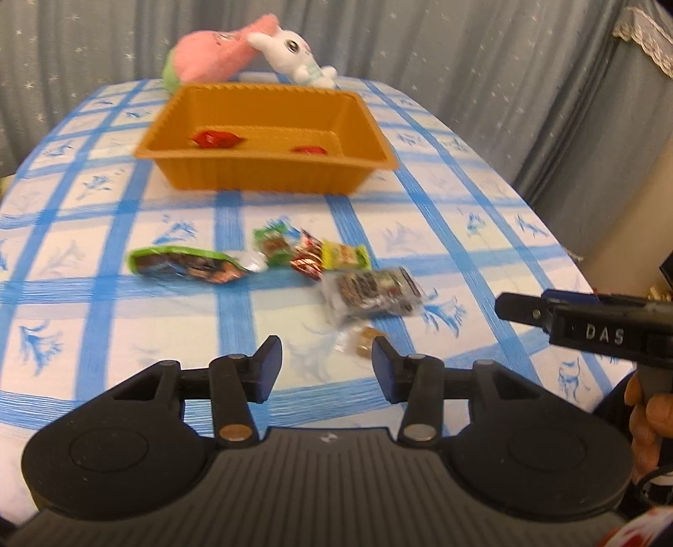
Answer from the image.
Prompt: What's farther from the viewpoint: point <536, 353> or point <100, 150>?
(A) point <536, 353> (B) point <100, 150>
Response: B

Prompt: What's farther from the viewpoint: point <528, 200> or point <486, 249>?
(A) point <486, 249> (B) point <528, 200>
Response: B

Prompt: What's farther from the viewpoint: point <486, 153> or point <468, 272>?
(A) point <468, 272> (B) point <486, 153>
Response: B

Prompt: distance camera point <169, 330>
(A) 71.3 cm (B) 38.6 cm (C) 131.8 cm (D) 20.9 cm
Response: D

